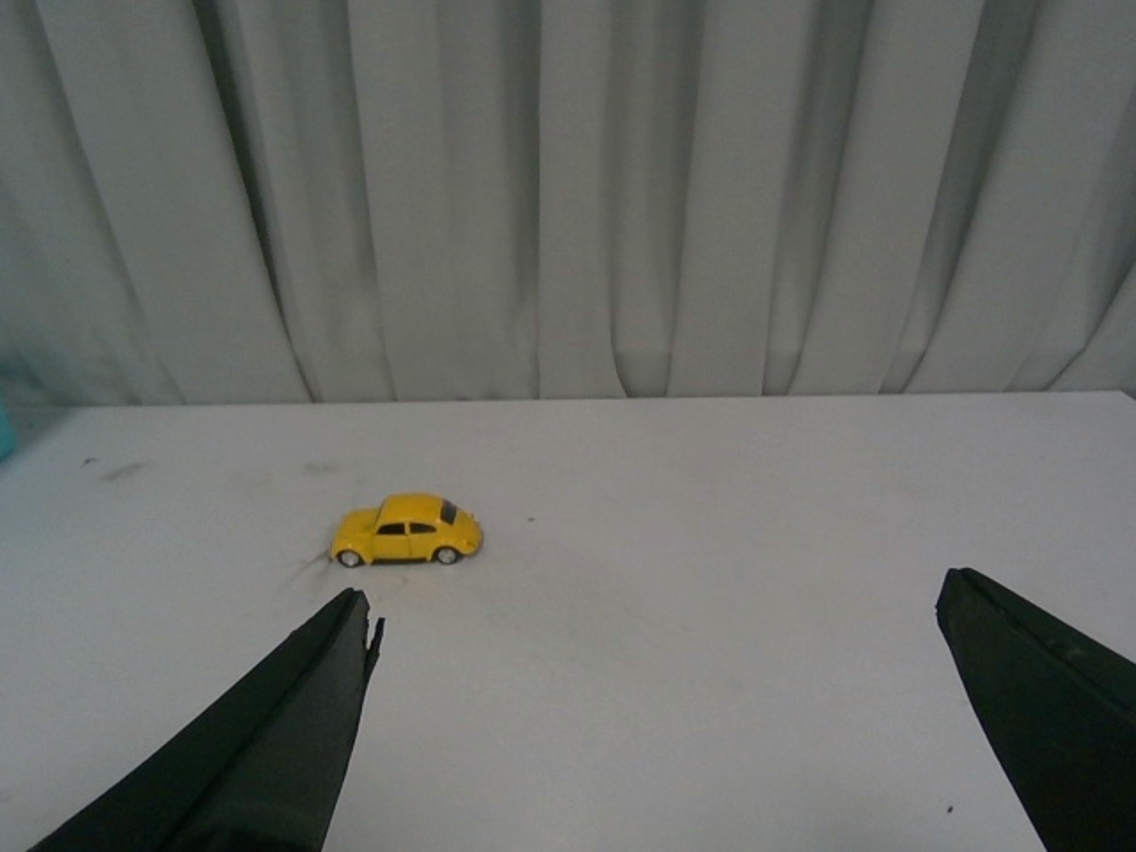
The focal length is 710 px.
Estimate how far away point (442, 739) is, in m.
0.377
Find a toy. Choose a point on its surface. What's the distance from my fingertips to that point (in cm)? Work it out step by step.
Where the fingertips would meet: pixel (624, 593), depth ≈ 10.0 cm
Toy: pixel (416, 528), depth ≈ 46.6 cm
Ahead = object depth − fingertip depth = 46.6 − 10.0 = 36.6 cm
Right of the fingertips ≈ -10.8 cm
Down from the fingertips ≈ 3.9 cm
Total distance = √(ahead² + right² + down²) = √(36.6² + (-10.8)² + 3.9²) = 38.4 cm
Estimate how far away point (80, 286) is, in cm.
60.5
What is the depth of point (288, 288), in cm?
61.7
